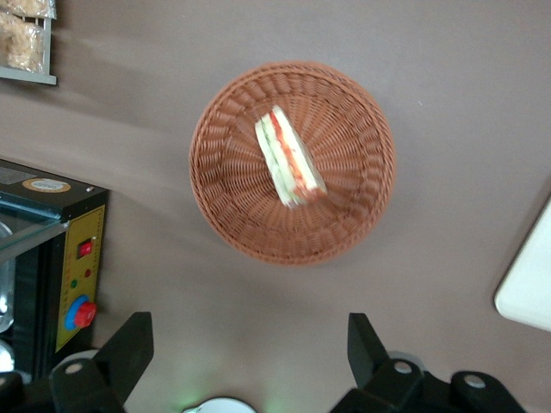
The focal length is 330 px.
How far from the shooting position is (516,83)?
474mm

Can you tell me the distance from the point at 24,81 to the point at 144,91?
192 millimetres

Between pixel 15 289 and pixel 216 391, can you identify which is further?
pixel 216 391

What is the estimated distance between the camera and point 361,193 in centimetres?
51.5

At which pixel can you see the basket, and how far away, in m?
(343, 224), 0.522 m

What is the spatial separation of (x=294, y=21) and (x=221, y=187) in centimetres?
26.3

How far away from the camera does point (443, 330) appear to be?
1.947ft

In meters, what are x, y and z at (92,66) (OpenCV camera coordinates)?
(-0.284, -0.221, 0.508)

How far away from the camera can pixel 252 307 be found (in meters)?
0.608

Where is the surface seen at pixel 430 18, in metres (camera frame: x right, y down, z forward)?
(0.211, -0.266, 0.458)

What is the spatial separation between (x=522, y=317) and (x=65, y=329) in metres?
0.760

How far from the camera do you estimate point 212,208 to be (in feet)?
1.679

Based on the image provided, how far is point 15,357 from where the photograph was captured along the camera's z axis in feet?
1.633

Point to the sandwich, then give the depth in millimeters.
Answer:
[289,156], 432 millimeters

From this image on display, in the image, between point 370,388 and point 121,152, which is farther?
point 121,152

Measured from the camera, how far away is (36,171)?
21.36 inches

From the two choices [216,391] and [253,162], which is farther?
[216,391]

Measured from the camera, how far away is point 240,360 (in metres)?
0.643

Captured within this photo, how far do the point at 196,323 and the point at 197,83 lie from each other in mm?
423
